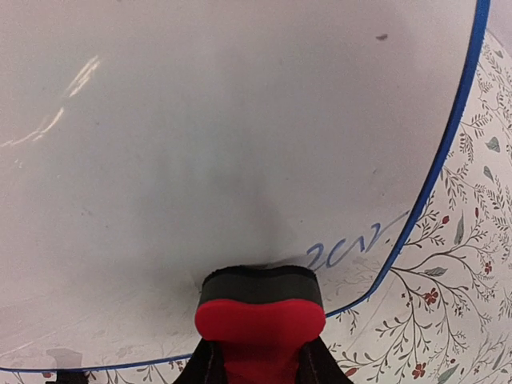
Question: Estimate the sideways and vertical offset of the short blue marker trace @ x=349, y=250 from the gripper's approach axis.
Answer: To center the short blue marker trace @ x=349, y=250 on the tool axis, the gripper moves 3.3cm right and 2.6cm up.

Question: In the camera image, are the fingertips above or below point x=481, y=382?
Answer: In the camera image, the fingertips are above point x=481, y=382.

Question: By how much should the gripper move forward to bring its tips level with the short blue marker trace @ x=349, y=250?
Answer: The short blue marker trace @ x=349, y=250: 1.5cm.

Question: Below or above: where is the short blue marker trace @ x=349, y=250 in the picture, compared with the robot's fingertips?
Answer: In the picture, the short blue marker trace @ x=349, y=250 is above the robot's fingertips.

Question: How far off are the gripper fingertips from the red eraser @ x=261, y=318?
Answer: 3.0cm away.

